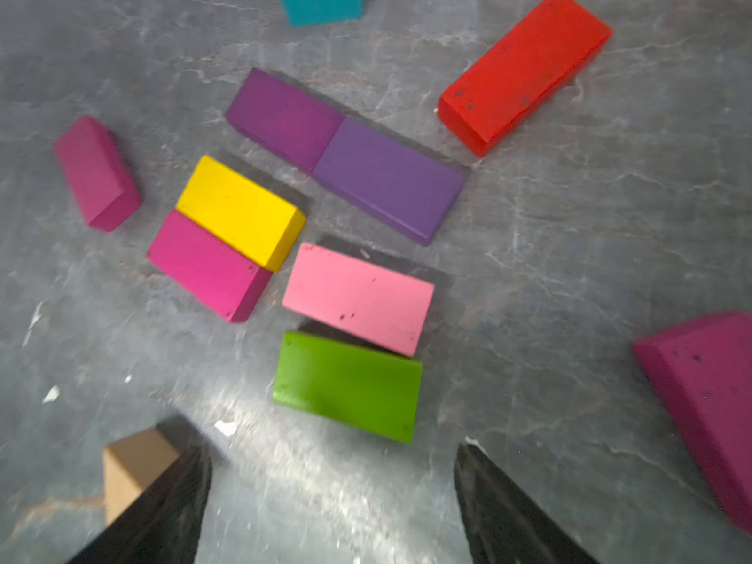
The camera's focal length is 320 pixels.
Depth-wise, along the approach, the green block at x=353, y=384 lies in front of the fingers by 3.6 centimeters.
To center the pink brick at x=356, y=296 on the tool axis, the gripper moves 0.9 centimeters right and 2.2 centimeters up.
Depth aside, aligning with the long magenta brick at x=96, y=173 needs a move of 13.6 centimeters left and 5.9 centimeters up.
The remaining forward travel before the fingers are even with the pink brick at x=356, y=296 is 5.5 centimeters.
Ignoring sideways offset, the long magenta brick at x=96, y=173 is ahead of the fingertips along the gripper's axis by 12.2 centimeters.
